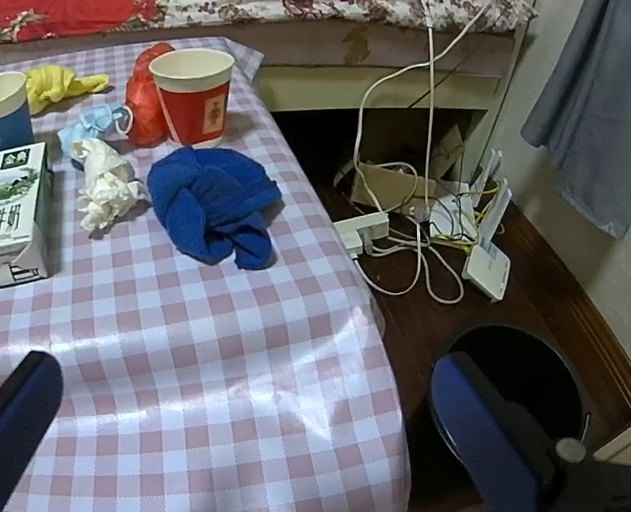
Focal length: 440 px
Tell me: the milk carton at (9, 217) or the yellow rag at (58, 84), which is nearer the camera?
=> the milk carton
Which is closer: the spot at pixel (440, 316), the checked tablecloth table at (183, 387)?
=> the checked tablecloth table at (183, 387)
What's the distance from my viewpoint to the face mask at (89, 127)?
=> 339 mm
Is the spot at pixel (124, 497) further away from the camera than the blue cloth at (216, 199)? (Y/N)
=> N
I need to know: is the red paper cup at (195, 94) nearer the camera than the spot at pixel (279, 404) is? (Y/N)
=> N
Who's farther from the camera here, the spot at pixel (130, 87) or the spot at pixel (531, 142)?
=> the spot at pixel (531, 142)
